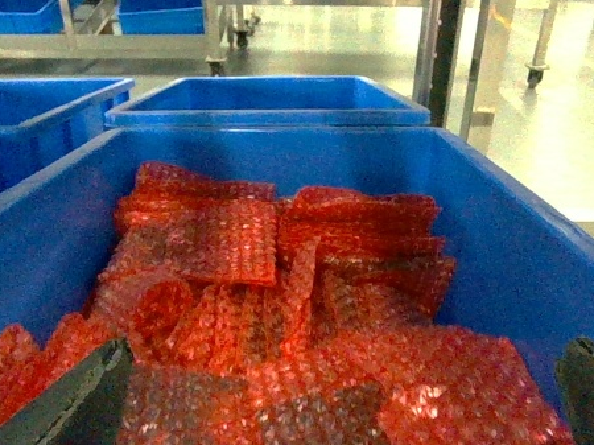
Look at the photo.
how far away is the surface at 123,370 from the camera in this shot
(Unit: centimeters) 9.6 cm.
how far away is the surface at 58,207 from the camera in this shot
(Unit: centimeters) 39.0 cm.
how far away is the surface at 350,259 from the camera in this shot
(Unit: centimeters) 45.5 cm.
how far away is the surface at 466,343 from the camera in this shot
(Unit: centimeters) 29.6 cm.
